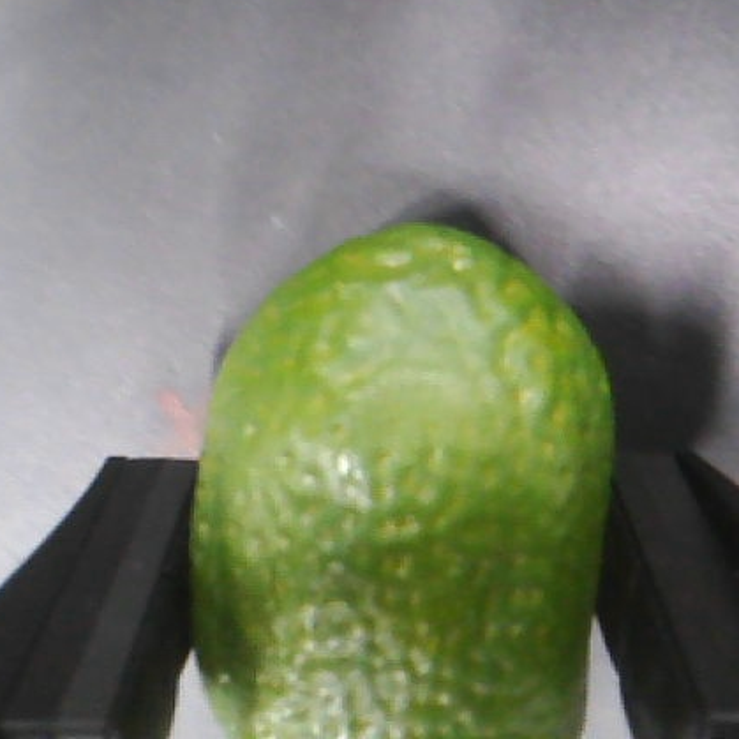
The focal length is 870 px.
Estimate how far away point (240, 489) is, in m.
0.09
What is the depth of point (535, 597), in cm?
9.2
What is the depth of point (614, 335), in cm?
12.6
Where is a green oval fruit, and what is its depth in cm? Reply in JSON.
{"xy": [406, 464], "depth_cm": 8.7}
